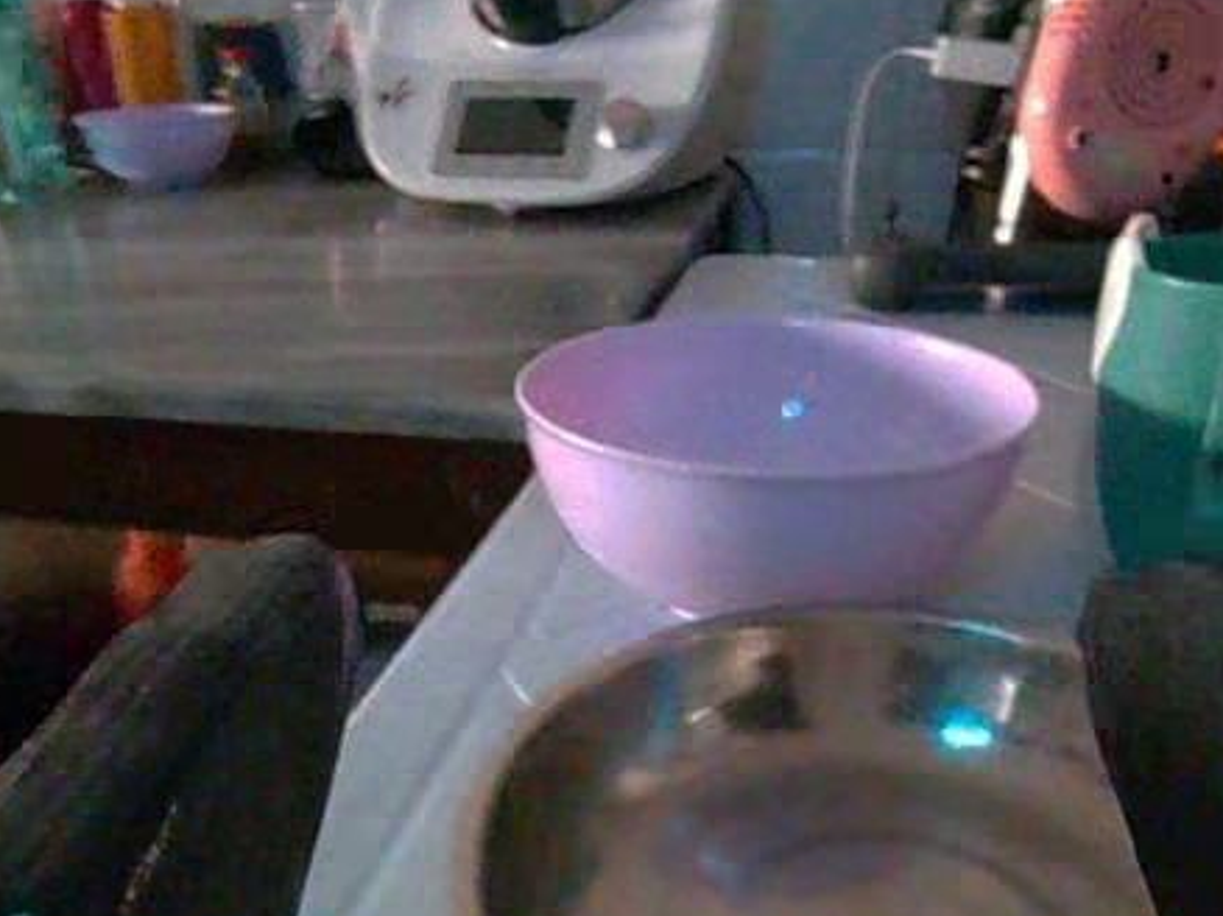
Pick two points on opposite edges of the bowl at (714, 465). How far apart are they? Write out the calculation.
True size ~ 12.2 cm
Endpoints: (536, 470), (1016, 457)
Size in the image = sqrt((1016 - 536)**2 + (470 - 457)**2) = 480 px
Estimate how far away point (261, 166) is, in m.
1.115
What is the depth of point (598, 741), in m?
0.230
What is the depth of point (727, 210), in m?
1.042
